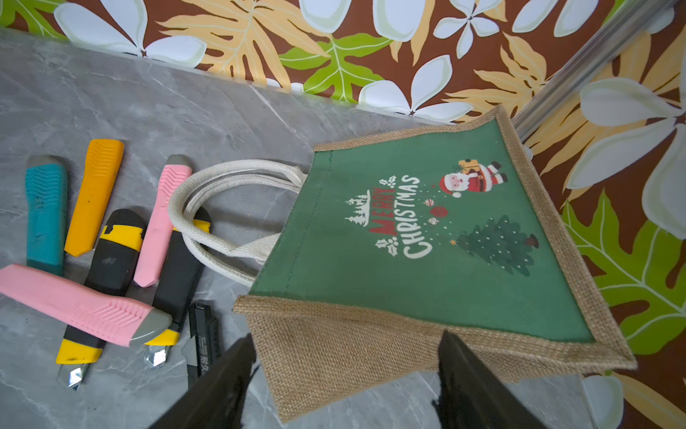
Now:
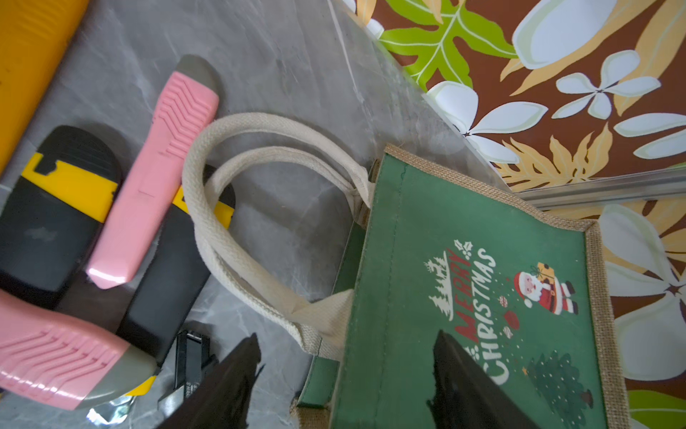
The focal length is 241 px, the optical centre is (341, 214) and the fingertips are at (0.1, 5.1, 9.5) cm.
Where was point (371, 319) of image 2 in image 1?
[288, 240]
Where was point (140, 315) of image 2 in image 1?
[163, 295]
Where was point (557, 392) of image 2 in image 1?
[497, 248]
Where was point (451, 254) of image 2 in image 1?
[375, 189]
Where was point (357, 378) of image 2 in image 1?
[272, 270]
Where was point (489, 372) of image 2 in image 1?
[410, 251]
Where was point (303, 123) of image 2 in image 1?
[247, 159]
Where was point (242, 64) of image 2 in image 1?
[205, 147]
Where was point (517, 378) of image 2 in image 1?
[442, 248]
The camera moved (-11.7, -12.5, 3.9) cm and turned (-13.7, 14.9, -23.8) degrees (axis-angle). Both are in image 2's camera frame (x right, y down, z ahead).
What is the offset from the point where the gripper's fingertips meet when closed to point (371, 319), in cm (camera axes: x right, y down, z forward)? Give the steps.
Same point in image 1: (288, 240)
Lens distortion: small
With the camera's turn undone = (288, 240) rotated by (13.7, -14.9, 23.8) degrees = (223, 143)
Shift in y = 143 − 319 = -176 px
Pixels from centre = 143 − 214 = -71 px
Depth = (focal length × move down − pixels from centre × move ahead) ÷ shift = (241 × (-12.5) − (-71) × 3.9) ÷ (-176) = (-3012.5 − (-276.9)) ÷ (-176) = -2735.6 ÷ (-176) = 15.5 cm
Right of the camera ≈ 1.9 cm
Down from the camera ≈ 6.3 cm
From the fingertips = (right, down, depth) − fingertips = (1.9, 6.3, 15.5) − (0.1, 5.1, 9.5) = (1.8, 1.2, 6.0) cm
Between the fingers? no
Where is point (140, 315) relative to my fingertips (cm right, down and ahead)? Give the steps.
Same point in image 1: (163, 295)
Lens distortion: small
With the camera's turn undone = (163, 295) rotated by (13.7, -14.9, 23.8) degrees = (34, 136)
Shift in y = 136 − 315 = -179 px
Pixels from centre = 136 − 214 = -78 px
Depth = (focal length × move down − pixels from centre × move ahead) ÷ shift = (241 × (-12.5) − (-78) × 3.9) ÷ (-179) = (-3012.5 − (-304.2)) ÷ (-179) = -2708.3 ÷ (-179) = 15.1 cm
Right of the camera ≈ -12.7 cm
Down from the camera ≈ 5.9 cm
From the fingertips = (right, down, depth) − fingertips = (-12.7, 5.9, 15.1) − (0.1, 5.1, 9.5) = (-12.8, 0.8, 5.6) cm
Between the fingers? no
